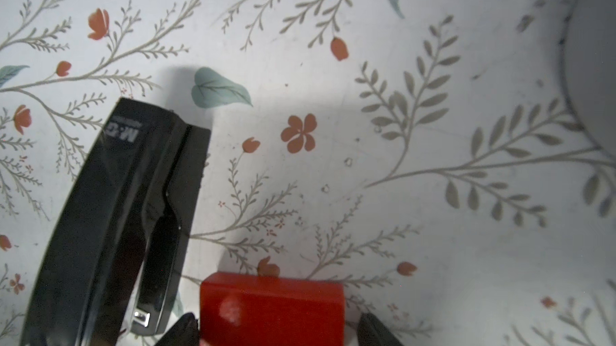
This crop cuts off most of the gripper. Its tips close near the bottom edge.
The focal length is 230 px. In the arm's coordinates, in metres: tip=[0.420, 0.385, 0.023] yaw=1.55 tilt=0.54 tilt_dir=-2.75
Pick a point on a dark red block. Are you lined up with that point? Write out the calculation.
Dark red block: at (271, 319)
Spot straight below the gripper: (281, 325)
Offset right in the image ≈ -0.003 m
Offset up in the image ≈ 0.005 m
Image right, in the arm's axes = (cos(yaw), sin(yaw)) = (cos(1.55), sin(1.55)) = (0.021, 1.000)
Image up, in the arm's axes = (-sin(yaw), cos(yaw)) = (-1.000, 0.021)
Move = offset right × image right + offset up × image up = -0.003 × (0.021, 1.000) + 0.005 × (-1.000, 0.021) = (-0.005, -0.003) m
Goal = tip + move = (0.420, 0.385) + (-0.005, -0.003) = (0.415, 0.382) m
Length of the move = √((-0.005)² + (-0.003)²) = 0.006 m
Lined up (within 0.02 m)? 0.006 < 0.02, so yes
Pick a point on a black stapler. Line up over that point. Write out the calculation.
Black stapler: at (113, 243)
Spot straight below the gripper: (281, 325)
Offset right in the image ≈ -0.051 m
Offset up in the image ≈ 0.035 m
Image right, in the arm's axes = (cos(yaw), sin(yaw)) = (cos(1.55), sin(1.55)) = (0.021, 1.000)
Image up, in the arm's axes = (-sin(yaw), cos(yaw)) = (-1.000, 0.021)
Move = offset right × image right + offset up × image up = -0.051 × (0.021, 1.000) + 0.035 × (-1.000, 0.021) = (-0.036, -0.050) m
Goal = tip + move = (0.420, 0.385) + (-0.036, -0.050) = (0.384, 0.335) m
Length of the move = √((-0.036)² + (-0.050)²) = 0.062 m
Lined up to begin with (within 0.02 m)? 0.062 ≥ 0.02, so no
